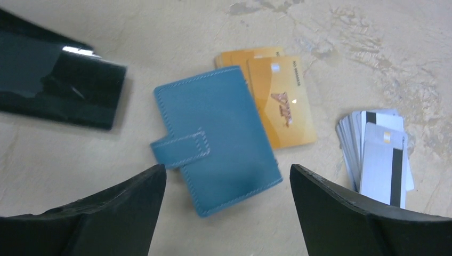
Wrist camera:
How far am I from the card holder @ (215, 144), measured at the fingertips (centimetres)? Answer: 3.5 cm
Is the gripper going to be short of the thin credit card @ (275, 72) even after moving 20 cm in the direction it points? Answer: no
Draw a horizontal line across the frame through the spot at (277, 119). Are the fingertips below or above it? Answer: below
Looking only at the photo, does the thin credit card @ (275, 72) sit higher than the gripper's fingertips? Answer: yes
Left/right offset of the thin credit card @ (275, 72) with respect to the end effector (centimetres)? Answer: 4.4 cm to the right
